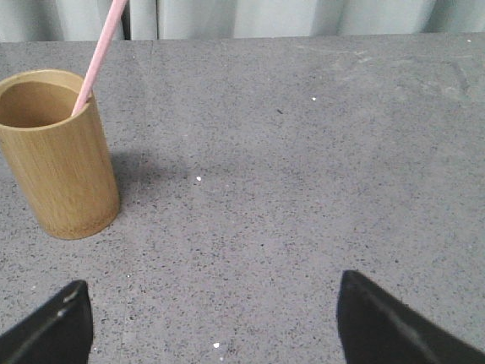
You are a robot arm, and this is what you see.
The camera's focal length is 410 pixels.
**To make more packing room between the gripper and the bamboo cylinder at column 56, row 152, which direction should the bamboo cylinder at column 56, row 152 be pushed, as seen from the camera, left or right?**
left

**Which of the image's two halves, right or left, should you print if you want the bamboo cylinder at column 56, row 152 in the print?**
left

